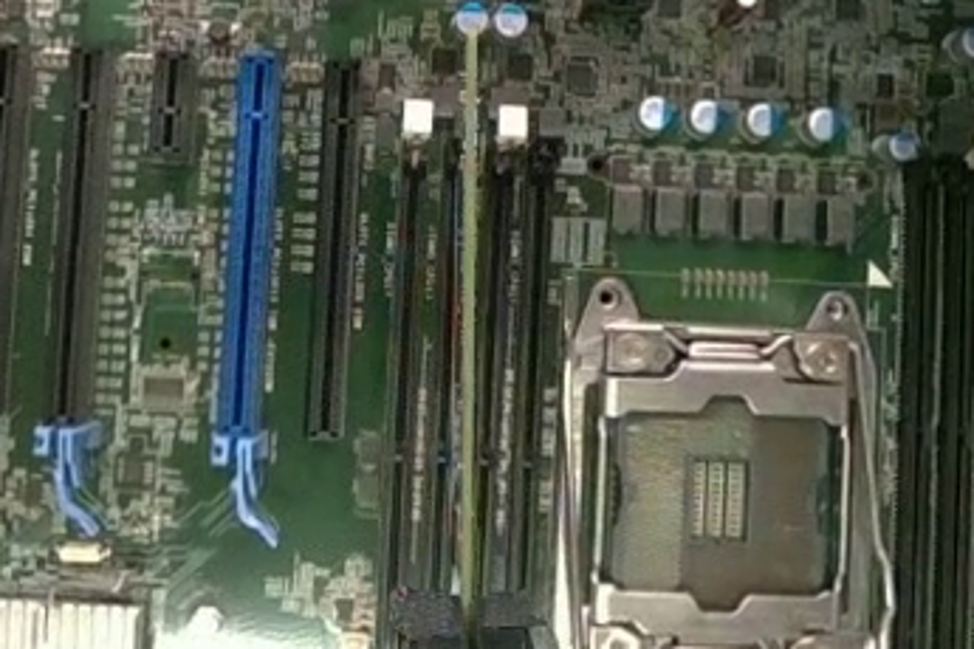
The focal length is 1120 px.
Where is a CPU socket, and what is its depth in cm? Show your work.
Position in the image: (724, 509)
Opposite edges: (569, 493), (879, 508)
Span in the image = √((879 − 569)² + (508 − 493)²) = 310 px
Actual span ≈ 7.5 cm
Depth = focal length × actual span / span in the image = 1120 × 7.5 / 310 = 27.1 cm
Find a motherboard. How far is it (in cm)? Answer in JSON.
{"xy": [272, 263], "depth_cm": 27.0}
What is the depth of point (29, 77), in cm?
27.1
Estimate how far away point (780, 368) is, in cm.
26.8
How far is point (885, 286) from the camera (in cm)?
27.2
